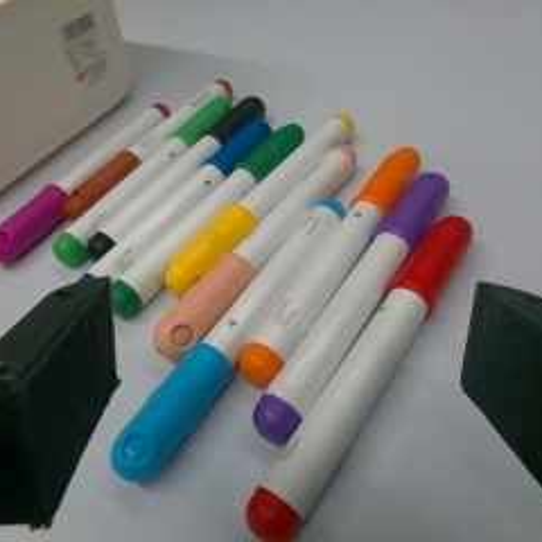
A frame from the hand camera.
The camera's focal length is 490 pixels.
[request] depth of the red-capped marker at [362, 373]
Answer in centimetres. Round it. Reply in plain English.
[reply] In this image, the depth of the red-capped marker at [362, 373] is roughly 16 cm.
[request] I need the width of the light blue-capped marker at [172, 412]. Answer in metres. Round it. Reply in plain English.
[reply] The breadth of the light blue-capped marker at [172, 412] is about 0.02 m.
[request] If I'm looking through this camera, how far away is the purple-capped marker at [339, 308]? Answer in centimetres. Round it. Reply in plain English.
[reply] The camera is separated from the purple-capped marker at [339, 308] by 18 cm.
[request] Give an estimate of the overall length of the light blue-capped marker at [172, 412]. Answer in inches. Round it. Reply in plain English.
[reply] Judging from the image, the light blue-capped marker at [172, 412] is about 2 in long.
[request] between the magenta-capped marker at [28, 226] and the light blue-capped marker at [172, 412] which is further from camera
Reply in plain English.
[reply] Looking at the magenta-capped marker at [28, 226] and the light blue-capped marker at [172, 412], the one further back is the magenta-capped marker.
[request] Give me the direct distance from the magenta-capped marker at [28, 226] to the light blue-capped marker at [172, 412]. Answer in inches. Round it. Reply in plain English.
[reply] Taking depth into account, the magenta-capped marker at [28, 226] and the light blue-capped marker at [172, 412] are 5 in apart.
